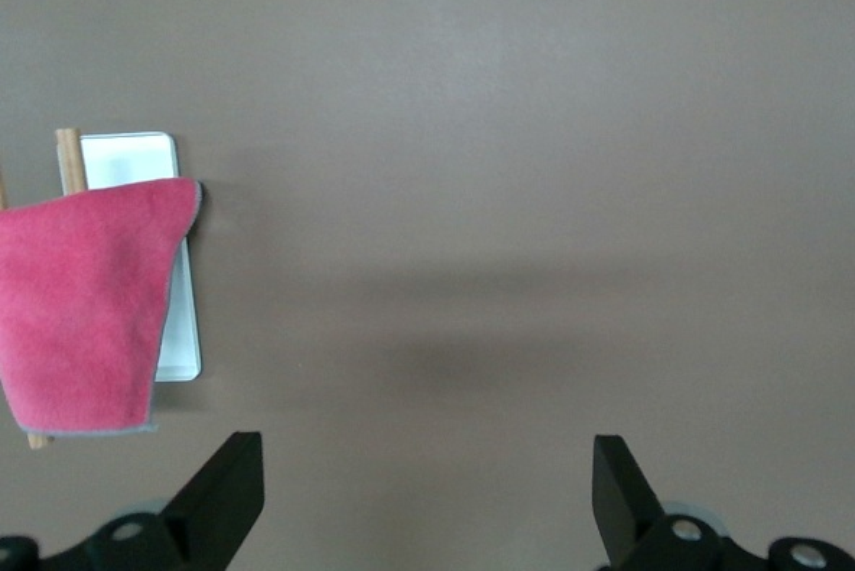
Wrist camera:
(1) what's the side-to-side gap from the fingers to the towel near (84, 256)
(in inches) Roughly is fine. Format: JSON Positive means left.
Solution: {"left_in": 11}
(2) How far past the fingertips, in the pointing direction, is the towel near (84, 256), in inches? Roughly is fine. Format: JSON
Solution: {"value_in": 11}
